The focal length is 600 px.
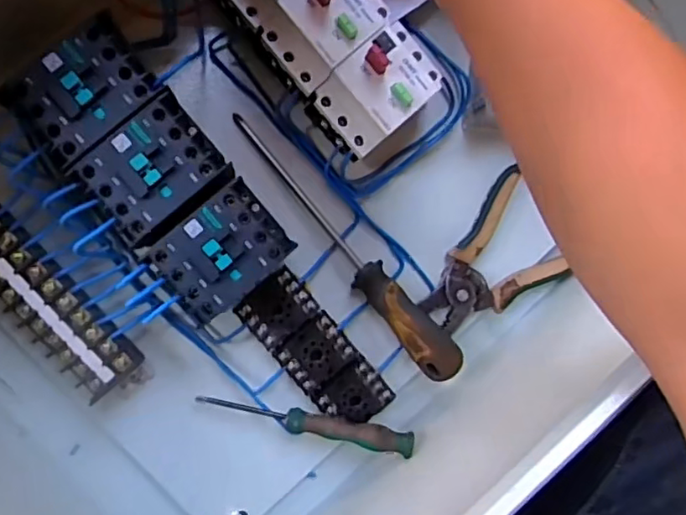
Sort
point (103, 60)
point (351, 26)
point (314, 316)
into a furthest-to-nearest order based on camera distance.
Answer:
1. point (314, 316)
2. point (351, 26)
3. point (103, 60)

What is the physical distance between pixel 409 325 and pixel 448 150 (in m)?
0.141

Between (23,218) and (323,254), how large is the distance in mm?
212

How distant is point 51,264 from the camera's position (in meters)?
0.411

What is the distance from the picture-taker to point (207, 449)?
0.455 m

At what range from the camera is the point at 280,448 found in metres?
0.463

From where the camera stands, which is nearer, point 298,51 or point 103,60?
point 103,60

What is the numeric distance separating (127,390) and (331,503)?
18.5 cm

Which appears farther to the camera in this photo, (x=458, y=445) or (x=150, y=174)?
(x=458, y=445)

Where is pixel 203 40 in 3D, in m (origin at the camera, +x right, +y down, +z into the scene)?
(-0.100, -0.156, 0.430)

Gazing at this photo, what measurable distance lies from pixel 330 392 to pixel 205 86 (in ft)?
0.800

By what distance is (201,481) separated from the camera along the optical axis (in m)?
0.455

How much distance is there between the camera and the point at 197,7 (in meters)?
0.422

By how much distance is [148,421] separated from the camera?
0.445 metres

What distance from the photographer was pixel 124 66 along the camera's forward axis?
345mm

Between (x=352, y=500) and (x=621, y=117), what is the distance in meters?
0.362

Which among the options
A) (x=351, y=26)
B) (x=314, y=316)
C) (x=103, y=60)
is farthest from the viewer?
(x=314, y=316)

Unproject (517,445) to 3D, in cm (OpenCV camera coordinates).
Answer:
(12.7, 13.8, 43.8)

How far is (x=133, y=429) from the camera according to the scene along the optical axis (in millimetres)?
443

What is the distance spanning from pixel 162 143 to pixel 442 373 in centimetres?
25.2

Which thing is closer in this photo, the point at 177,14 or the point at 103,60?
the point at 103,60

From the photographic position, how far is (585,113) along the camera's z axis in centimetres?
23.1

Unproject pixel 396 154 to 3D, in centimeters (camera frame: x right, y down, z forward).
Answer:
(4.2, -8.0, 46.9)
